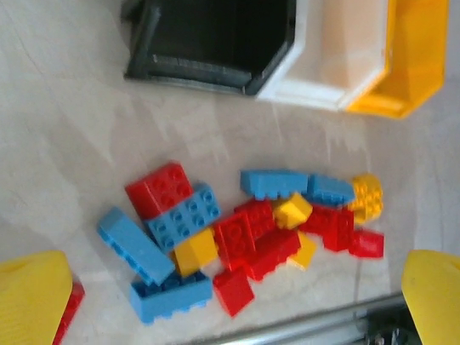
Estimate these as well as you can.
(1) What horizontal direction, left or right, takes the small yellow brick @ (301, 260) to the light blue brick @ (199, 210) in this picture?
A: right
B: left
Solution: B
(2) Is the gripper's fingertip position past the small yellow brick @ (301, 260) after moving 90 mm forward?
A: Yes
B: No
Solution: B
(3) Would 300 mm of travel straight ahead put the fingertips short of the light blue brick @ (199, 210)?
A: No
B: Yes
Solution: A
